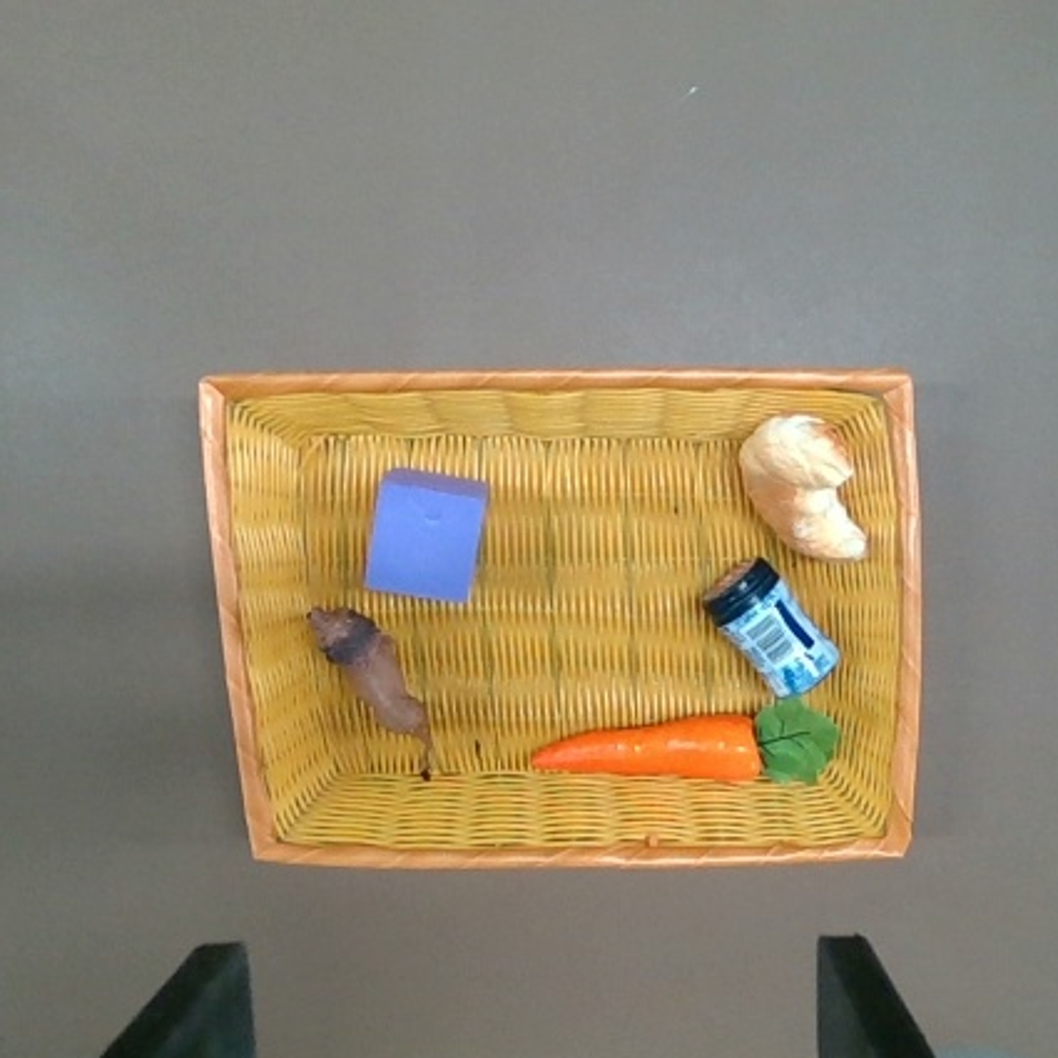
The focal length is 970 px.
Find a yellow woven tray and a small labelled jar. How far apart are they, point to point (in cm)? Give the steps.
Yellow woven tray: pixel (621, 511), depth ≈ 59.6 cm
Small labelled jar: pixel (753, 608), depth ≈ 56.2 cm
Offset in the image plane ≈ 9.7 cm
Depth offset = 59.6 - 56.2 = 3.4 cm
Straight-line distance = √(offset in the image plane² + depth offset²) = √(9.7² + 3.4²) = 10.3 cm
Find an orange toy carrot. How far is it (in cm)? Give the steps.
Pixel: (785, 745)
Opposite edges: (561, 740), (837, 740)
Size in pixels = 837 - 561 = 276 px
Actual size ≈ 17.0 cm
Distance = focal length · actual size / size in pixels = 970 · 17.0 / 276 = 59.7 cm
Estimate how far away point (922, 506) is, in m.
0.60
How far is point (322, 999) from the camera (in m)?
0.65
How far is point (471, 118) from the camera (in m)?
0.57
